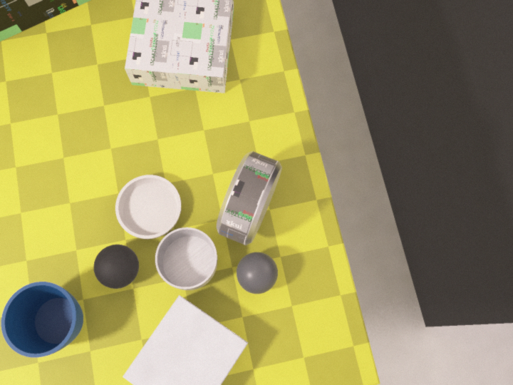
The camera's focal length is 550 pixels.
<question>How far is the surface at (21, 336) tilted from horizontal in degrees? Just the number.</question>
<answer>81</answer>
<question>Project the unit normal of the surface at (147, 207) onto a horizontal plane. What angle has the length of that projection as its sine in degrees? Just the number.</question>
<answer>0</answer>
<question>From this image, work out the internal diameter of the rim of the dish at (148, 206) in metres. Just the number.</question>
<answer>0.06</answer>
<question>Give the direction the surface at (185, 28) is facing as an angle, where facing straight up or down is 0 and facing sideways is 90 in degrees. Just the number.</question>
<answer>0</answer>
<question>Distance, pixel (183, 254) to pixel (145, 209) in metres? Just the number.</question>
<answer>0.06</answer>
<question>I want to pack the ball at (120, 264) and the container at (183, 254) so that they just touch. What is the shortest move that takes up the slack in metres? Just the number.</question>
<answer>0.02</answer>
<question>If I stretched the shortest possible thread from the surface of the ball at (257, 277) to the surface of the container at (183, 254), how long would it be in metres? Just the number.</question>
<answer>0.02</answer>
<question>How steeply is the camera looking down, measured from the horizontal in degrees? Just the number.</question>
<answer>75</answer>
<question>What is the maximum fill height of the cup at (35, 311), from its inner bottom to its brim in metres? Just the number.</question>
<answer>0.05</answer>
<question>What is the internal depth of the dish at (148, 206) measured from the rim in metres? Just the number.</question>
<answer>0.01</answer>
